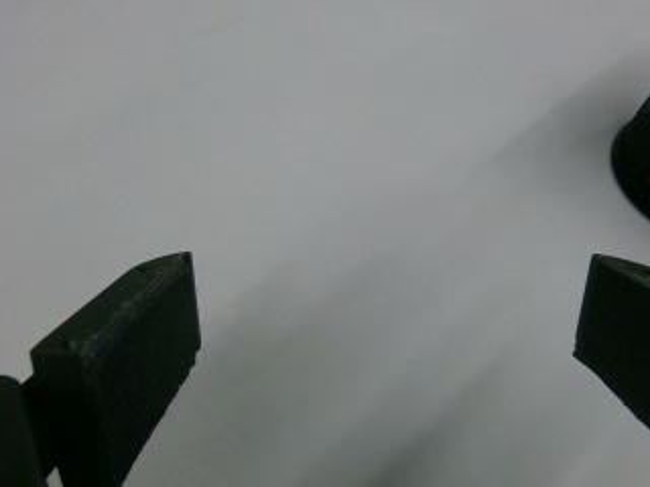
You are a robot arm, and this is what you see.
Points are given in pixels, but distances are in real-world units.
dist the point at (234, 238) to the point at (114, 439): 12 centimeters
the point at (521, 151) → the point at (216, 136) length: 15 centimeters
the point at (216, 136) or the point at (106, 378) in front: the point at (106, 378)
the point at (521, 151) or the point at (68, 453) in front: the point at (68, 453)
the point at (640, 303) → the point at (68, 453) length: 9 centimeters
depth reading for the point at (234, 238): 19 centimeters
